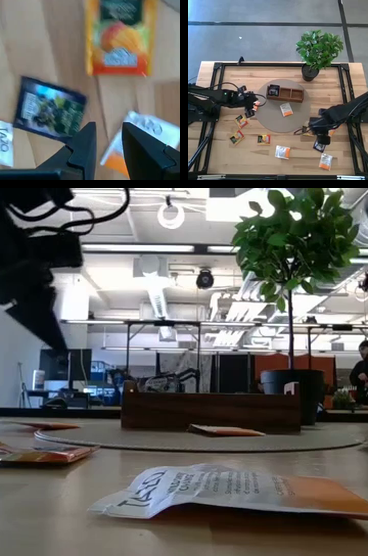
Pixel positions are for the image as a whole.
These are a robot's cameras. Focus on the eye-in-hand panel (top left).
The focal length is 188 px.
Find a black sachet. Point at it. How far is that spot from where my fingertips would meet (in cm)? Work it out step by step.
Where the fingertips would meet: at (113, 128), depth ≈ 10.9 cm
Black sachet: at (49, 110), depth ≈ 21.0 cm
Forward = object depth − fingertip depth = 21.0 − 10.9 = 10.1 cm
Right of the fingertips ≈ -6.1 cm
Down from the fingertips ≈ -0.3 cm
Total distance = √(forward² + right² + down²) = √(10.1² + (-6.1)² + (-0.3)²) = 11.8 cm
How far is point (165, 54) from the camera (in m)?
0.185
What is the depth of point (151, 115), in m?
0.205
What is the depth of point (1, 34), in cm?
19.3
